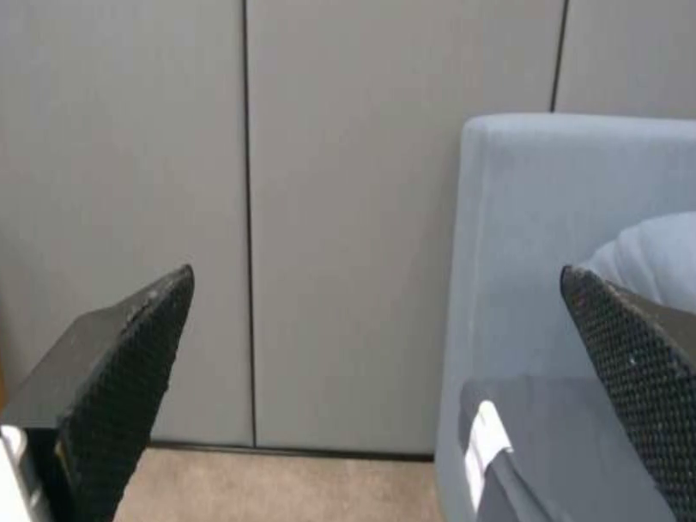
Prompt: Estimate how far from the lens the point at <447, 163> is.
Response: Approx. 29.7 inches

Prompt: If I'm looking through this camera, how far away is the point at <569, 457>?
Response: Approx. 16.6 inches

Prompt: The point at <377, 506> is less than 60 inches from camera, true?
Response: Yes

